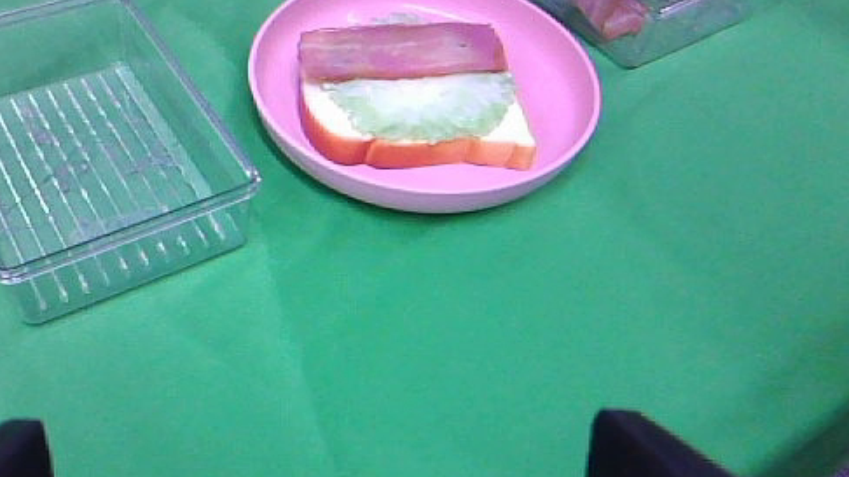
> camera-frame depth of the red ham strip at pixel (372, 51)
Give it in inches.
The depth is 20.9 in.
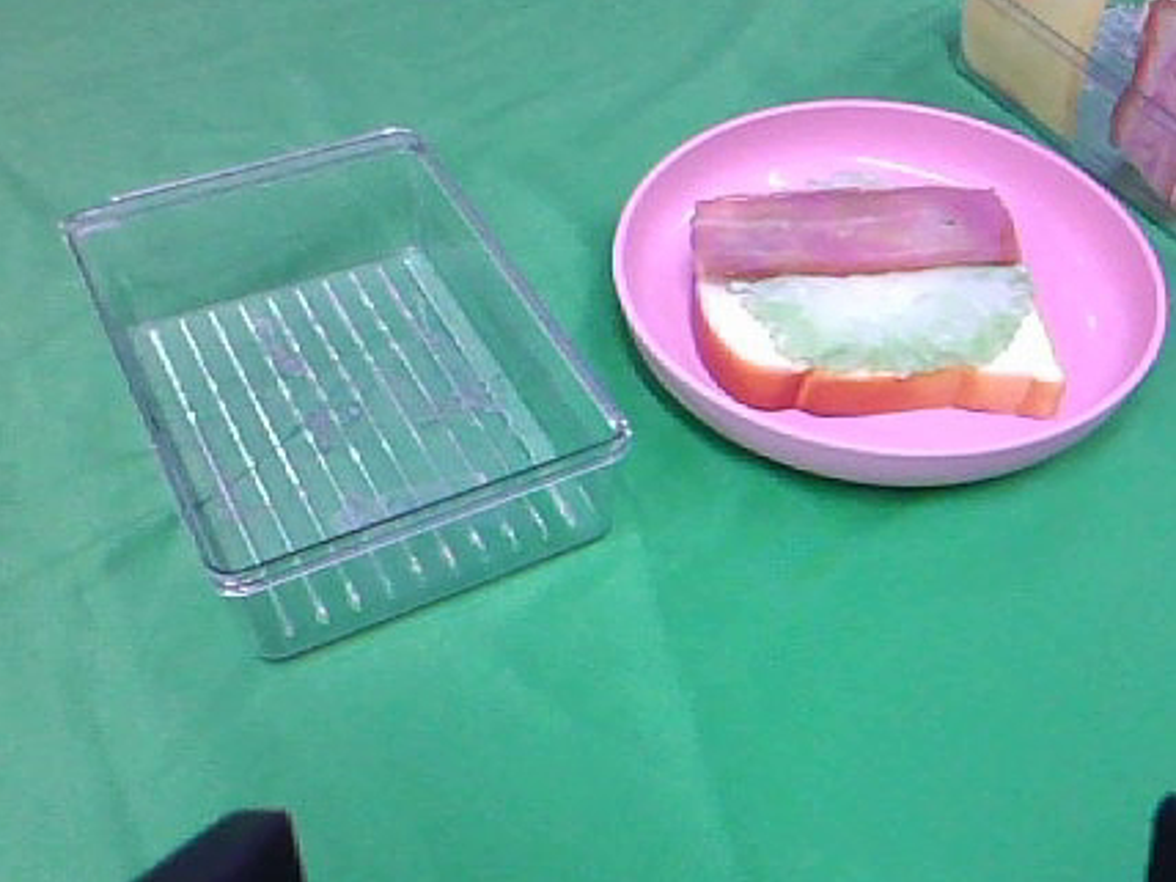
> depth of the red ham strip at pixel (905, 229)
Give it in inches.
The depth is 20.9 in.
